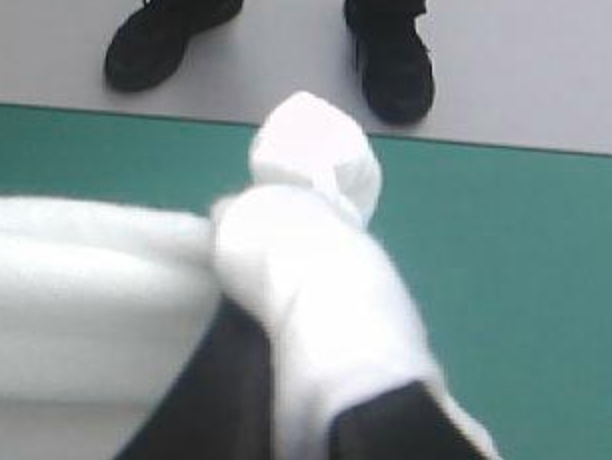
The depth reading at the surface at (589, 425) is 48 centimetres.
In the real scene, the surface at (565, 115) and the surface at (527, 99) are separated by 5 centimetres, point to point.
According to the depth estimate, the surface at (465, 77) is 138 centimetres from the camera.
